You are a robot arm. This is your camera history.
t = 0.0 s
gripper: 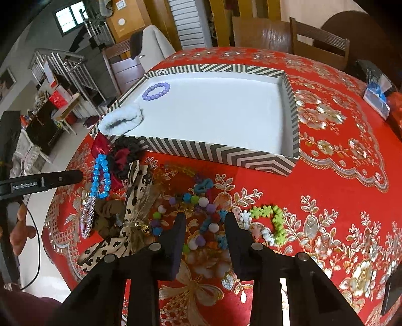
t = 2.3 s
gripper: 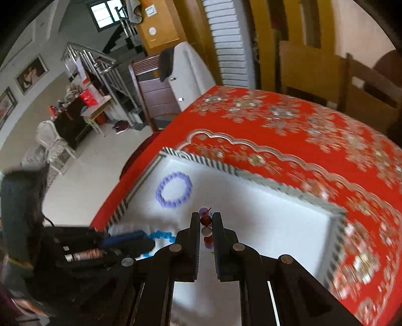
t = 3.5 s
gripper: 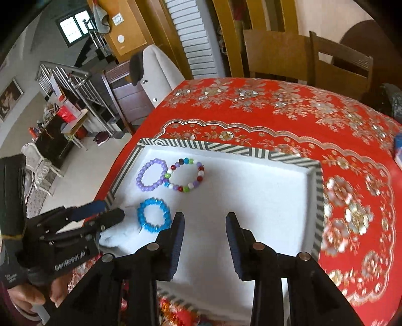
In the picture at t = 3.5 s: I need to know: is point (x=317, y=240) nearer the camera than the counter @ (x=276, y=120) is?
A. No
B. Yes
B.

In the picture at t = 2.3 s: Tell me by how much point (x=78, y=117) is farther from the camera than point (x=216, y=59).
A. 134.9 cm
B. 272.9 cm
A.

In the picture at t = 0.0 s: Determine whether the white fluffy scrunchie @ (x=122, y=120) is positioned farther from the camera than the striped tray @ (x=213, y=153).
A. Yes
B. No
A.

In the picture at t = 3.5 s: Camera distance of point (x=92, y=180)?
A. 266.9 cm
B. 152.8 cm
B.

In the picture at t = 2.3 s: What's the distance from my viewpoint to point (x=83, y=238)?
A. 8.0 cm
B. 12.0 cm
B.

